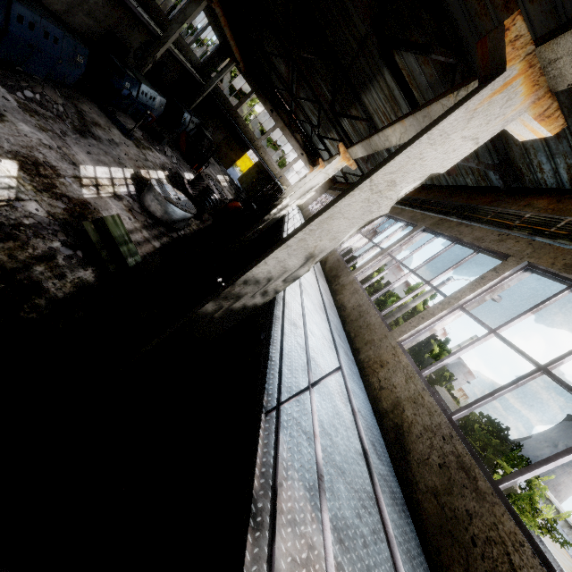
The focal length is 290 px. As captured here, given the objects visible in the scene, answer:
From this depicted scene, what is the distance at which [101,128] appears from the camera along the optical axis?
12.5 metres

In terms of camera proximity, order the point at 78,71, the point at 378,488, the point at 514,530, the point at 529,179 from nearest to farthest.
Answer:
the point at 378,488 < the point at 514,530 < the point at 529,179 < the point at 78,71

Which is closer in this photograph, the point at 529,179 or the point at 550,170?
the point at 550,170

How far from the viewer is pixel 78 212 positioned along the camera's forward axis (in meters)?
8.01

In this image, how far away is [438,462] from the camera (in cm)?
343

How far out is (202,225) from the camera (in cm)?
1560

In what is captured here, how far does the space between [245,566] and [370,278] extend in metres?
63.3

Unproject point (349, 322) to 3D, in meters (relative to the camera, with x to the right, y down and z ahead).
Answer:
(1.61, 0.92, 7.30)

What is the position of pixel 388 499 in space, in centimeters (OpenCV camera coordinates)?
(107, 222, 298)

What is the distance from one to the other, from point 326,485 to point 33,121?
1243 cm

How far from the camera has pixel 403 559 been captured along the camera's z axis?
246 centimetres

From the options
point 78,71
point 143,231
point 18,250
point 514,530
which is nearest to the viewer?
point 514,530

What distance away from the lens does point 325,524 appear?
118 centimetres

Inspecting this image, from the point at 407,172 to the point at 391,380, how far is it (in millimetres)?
3383

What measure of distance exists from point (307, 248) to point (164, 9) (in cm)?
3591

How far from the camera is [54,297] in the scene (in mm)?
5871

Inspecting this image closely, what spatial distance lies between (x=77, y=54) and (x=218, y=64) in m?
23.1

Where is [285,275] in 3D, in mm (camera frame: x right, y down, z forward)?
(-6, -131, 3658)

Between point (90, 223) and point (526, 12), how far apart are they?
9462mm

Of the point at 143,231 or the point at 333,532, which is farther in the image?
the point at 143,231

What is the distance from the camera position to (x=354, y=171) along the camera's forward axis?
73.1 ft

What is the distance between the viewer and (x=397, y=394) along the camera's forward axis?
181 inches

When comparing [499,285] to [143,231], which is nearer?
[499,285]
